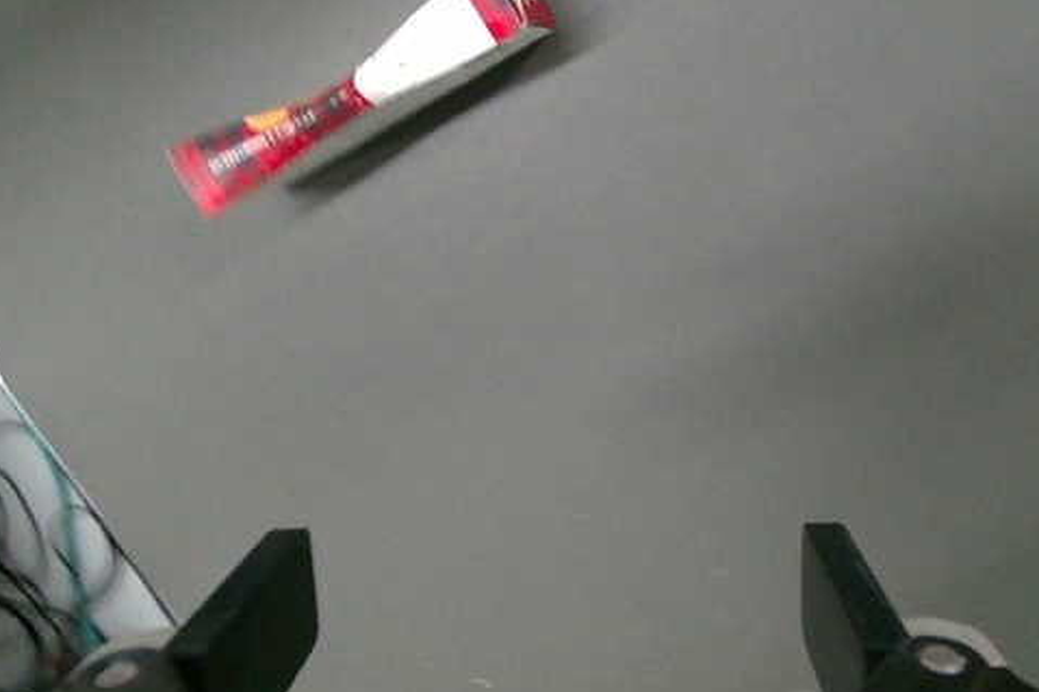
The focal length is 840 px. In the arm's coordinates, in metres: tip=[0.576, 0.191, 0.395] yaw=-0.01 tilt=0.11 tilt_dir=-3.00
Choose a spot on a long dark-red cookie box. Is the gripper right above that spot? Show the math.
Long dark-red cookie box: at (365, 90)
Spot straight below the gripper: (657, 238)
Gap right in the picture ≈ -0.146 m
Gap up in the picture ≈ 0.093 m
Picture right, in the arm's axes = (cos(yaw), sin(yaw)) = (cos(-0.01), sin(-0.01)) = (1.000, -0.010)
Picture up, in the arm's axes = (-sin(yaw), cos(yaw)) = (0.010, 1.000)
Move = gap right · picture right + gap up · picture up = -0.146 · (1.000, -0.010) + 0.093 · (0.010, 1.000) = (-0.145, 0.094) m
New position = tip + move = (0.576, 0.191) + (-0.145, 0.094) = (0.431, 0.285) m
Distance to move = √((-0.145)² + 0.094²) = 0.173 m
Lined up (within 0.02 m)? 0.173 ≥ 0.02, so no
